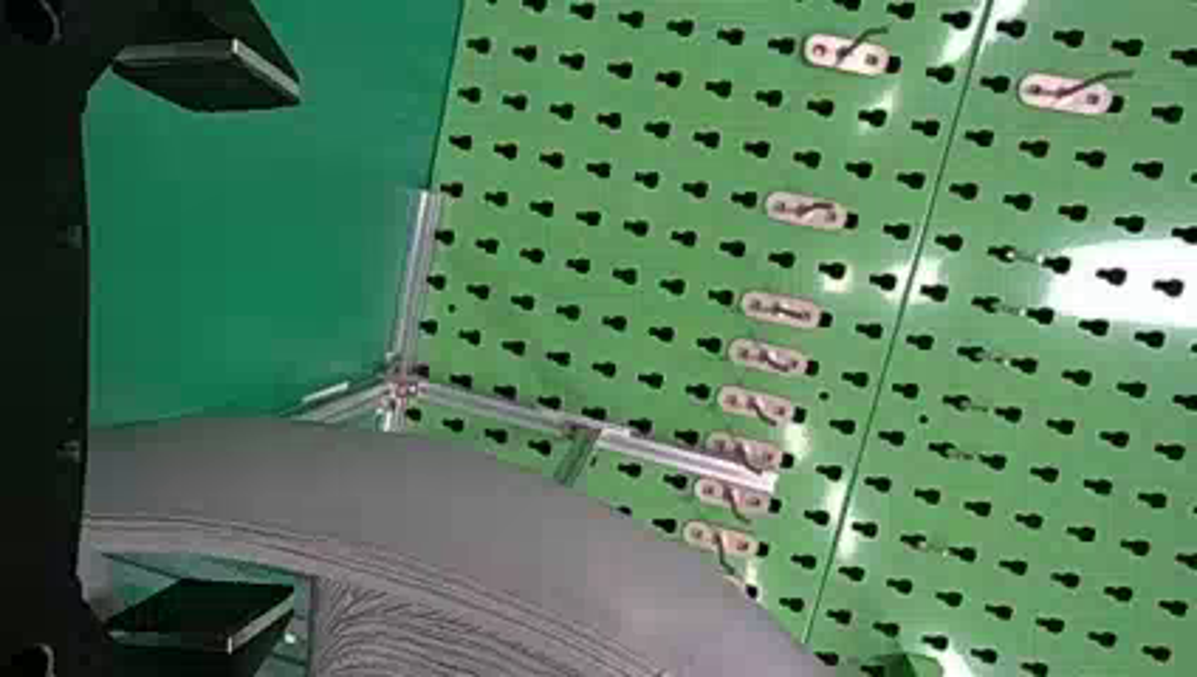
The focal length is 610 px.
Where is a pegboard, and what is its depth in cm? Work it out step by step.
Pixel: (645, 111)
Endpoints: (456, 199), (894, 321)
Size in pixels = sqrt((894 - 456)**2 + (321 - 199)**2) = 455 px
Physical size ~ 45.7 cm
Distance = focal length * physical size / size in pixels = 610 * 45.7 / 455 = 61.3 cm
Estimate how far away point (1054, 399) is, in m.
0.580
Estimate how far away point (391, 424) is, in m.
0.662
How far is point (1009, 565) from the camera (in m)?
0.611
